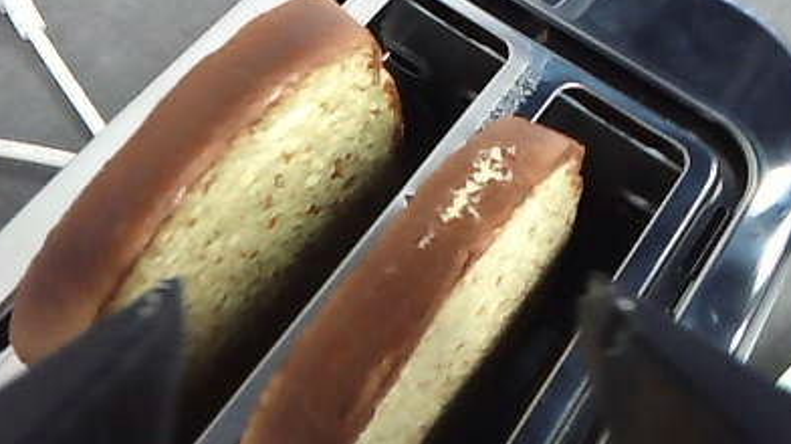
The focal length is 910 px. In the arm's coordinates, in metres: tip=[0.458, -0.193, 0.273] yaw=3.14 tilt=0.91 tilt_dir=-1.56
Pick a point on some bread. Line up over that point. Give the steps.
Bread: at (394, 344)
Going straight down, the gripper lands at: (386, 353)
Offset right in the image ~ 0.002 m
Offset up in the image ~ 0.001 m
Image right, in the arm's axes = (cos(yaw), sin(yaw)) = (cos(3.14), sin(3.14)) = (-1.000, 0.002)
Image up, in the arm's axes = (-sin(yaw), cos(yaw)) = (-0.002, -1.000)
Move = offset right * image right + offset up * image up = 0.002 * (-1.000, 0.002) + 0.001 * (-0.002, -1.000) = (-0.002, -0.001) m
Target = tip + move = (0.458, -0.193) + (-0.002, -0.001) = (0.456, -0.194) m
Length of the move = sqrt((-0.002)**2 + (-0.001)**2) = 0.002 m
Lined up before moving (within 0.02 m)? 0.002 < 0.02, so yes
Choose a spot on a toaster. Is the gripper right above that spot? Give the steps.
Toaster: at (505, 5)
Going straight down, the gripper lands at: (386, 353)
Offset right in the image ~ 0.033 m
Offset up in the image ~ 0.109 m
Image right, in the arm's axes = (cos(yaw), sin(yaw)) = (cos(3.14), sin(3.14)) = (-1.000, 0.002)
Image up, in the arm's axes = (-sin(yaw), cos(yaw)) = (-0.002, -1.000)
Move = offset right * image right + offset up * image up = 0.033 * (-1.000, 0.002) + 0.109 * (-0.002, -1.000) = (-0.033, -0.109) m
Target = tip + move = (0.458, -0.193) + (-0.033, -0.109) = (0.425, -0.302) m
Length of the move = sqrt((-0.033)**2 + (-0.109)**2) = 0.114 m
Lined up (within 0.02 m)? 0.114 >= 0.02, so no
